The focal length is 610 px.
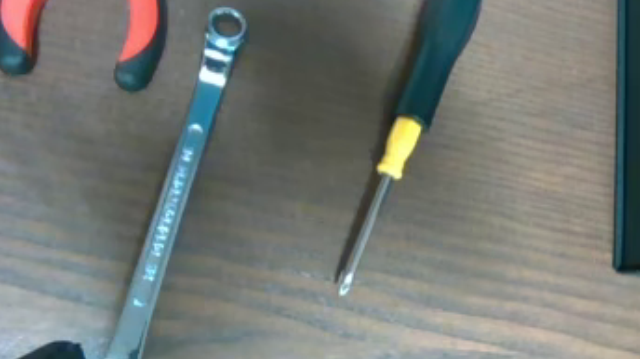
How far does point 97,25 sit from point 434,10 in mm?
136

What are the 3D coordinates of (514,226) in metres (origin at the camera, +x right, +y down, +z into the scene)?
(0.085, 0.020, 0.256)

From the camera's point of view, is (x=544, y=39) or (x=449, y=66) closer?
(x=449, y=66)

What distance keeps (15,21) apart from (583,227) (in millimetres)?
241

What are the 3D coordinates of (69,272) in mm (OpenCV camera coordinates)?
(-87, 32, 223)

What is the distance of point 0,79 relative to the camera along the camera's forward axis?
231mm

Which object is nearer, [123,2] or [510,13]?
[123,2]

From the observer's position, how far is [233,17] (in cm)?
24.5

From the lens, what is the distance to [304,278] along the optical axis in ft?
0.775

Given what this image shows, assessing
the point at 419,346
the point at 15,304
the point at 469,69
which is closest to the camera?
the point at 15,304

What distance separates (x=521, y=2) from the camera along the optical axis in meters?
0.279

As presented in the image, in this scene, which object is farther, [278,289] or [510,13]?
[510,13]

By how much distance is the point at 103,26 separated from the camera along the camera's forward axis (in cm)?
24.1

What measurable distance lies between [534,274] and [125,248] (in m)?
0.165

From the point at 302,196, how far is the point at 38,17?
4.68 inches

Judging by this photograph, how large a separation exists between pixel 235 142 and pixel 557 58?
0.510 feet

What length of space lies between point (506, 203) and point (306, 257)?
91 millimetres

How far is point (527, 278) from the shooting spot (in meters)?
0.252

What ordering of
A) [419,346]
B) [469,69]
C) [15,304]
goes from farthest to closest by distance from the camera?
1. [469,69]
2. [419,346]
3. [15,304]

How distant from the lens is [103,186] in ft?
0.755

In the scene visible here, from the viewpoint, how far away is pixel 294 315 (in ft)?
0.765

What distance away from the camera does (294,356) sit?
230 mm

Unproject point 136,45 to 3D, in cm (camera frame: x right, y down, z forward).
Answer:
(-6.7, -5.0, 23.1)
